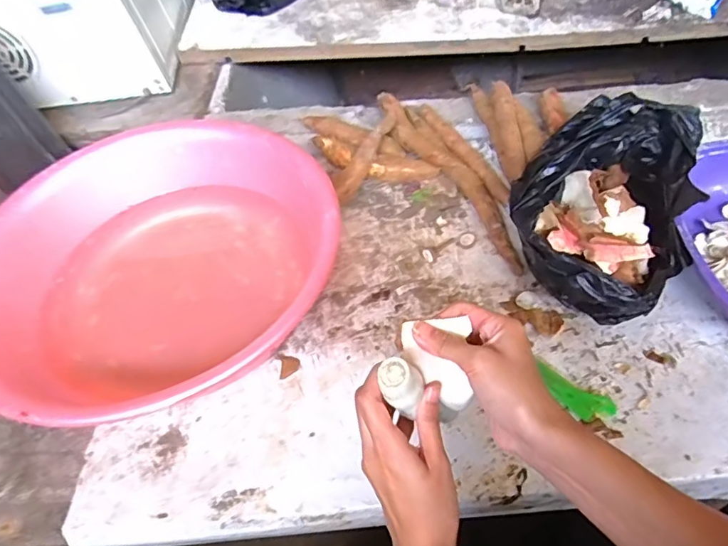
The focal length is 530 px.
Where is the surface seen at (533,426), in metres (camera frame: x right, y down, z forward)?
(0.104, 0.094, 0.306)

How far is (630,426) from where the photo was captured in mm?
512

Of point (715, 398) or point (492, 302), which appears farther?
point (492, 302)

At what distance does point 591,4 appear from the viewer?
926 millimetres

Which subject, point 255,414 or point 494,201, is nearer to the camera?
point 255,414

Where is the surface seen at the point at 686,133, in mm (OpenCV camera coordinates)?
(398, -172, 614)

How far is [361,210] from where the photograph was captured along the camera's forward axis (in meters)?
0.78

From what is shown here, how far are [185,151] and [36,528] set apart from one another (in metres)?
0.47

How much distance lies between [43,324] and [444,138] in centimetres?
57.1

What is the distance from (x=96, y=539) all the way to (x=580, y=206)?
2.161ft

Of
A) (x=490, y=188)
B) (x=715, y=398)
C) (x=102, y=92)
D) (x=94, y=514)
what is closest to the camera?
(x=715, y=398)

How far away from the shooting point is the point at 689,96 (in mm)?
788

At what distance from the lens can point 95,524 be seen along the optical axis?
573mm

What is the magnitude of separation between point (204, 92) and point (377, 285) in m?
0.49

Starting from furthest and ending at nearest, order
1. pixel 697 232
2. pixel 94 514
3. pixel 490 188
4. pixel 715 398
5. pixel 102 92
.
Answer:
1. pixel 102 92
2. pixel 490 188
3. pixel 697 232
4. pixel 94 514
5. pixel 715 398

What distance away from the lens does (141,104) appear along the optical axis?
93.4 centimetres

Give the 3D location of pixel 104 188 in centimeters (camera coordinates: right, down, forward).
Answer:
(-32.9, -10.6, 76.7)

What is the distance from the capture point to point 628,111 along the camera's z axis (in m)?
0.65

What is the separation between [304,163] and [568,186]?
33.5 centimetres

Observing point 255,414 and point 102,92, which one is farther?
point 102,92

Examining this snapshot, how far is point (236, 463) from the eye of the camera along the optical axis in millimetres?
575

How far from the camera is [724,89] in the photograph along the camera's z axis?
76.6 centimetres

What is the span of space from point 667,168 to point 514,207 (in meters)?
0.20
